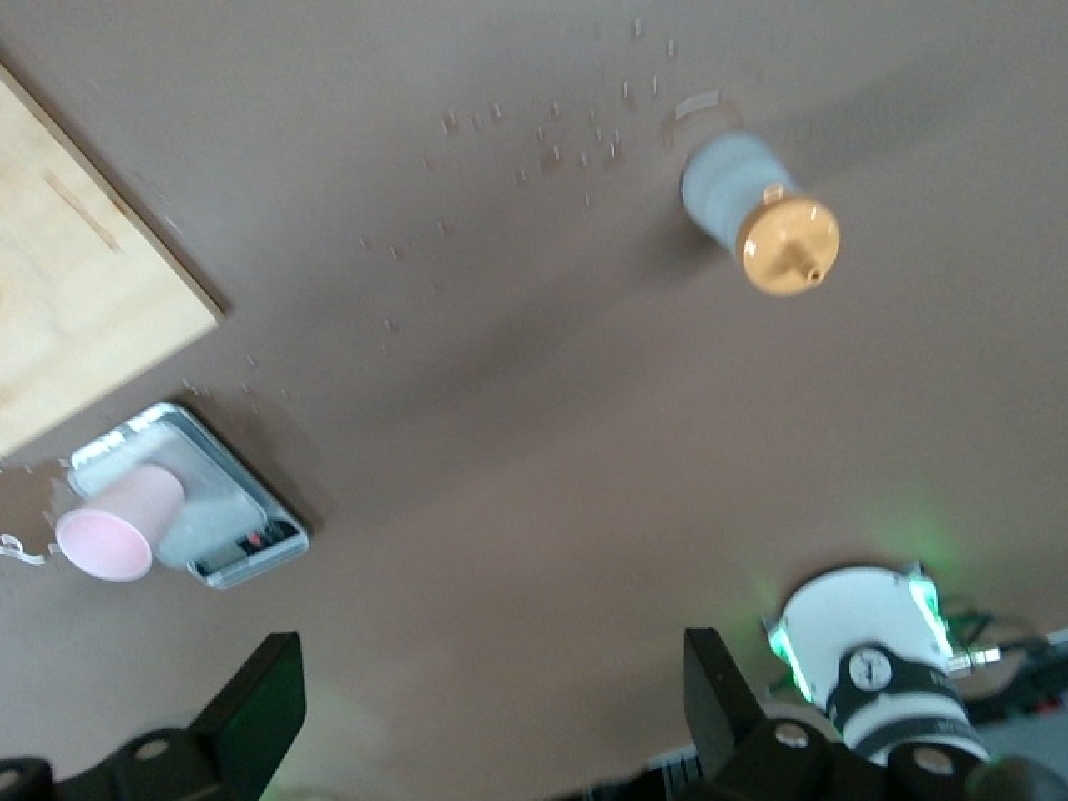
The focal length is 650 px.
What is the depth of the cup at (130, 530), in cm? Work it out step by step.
True span ≈ 7.4 cm
Edges: (103, 490), (151, 561)
Apparent span = √((151 − 103)² + (561 − 490)²) = 86 px
Distance from the camera = focal length × true span / apparent span = 650 × 7.4 / 86 = 55.9 cm
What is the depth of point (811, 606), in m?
0.690
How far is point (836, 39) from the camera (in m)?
0.443
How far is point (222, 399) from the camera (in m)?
0.611
